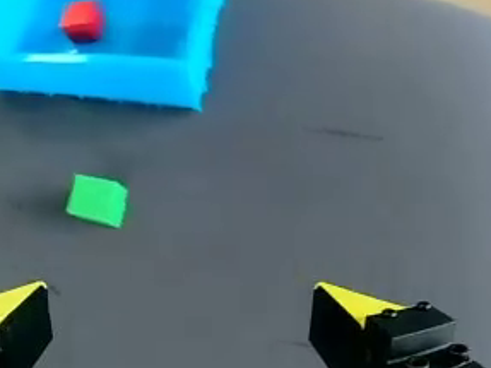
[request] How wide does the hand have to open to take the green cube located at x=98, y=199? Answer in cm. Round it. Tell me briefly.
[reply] roughly 4 cm
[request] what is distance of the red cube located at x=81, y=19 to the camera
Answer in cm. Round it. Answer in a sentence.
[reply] It's 30 cm away.
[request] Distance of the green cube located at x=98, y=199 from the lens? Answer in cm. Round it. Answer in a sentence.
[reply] Its depth is about 25 cm.
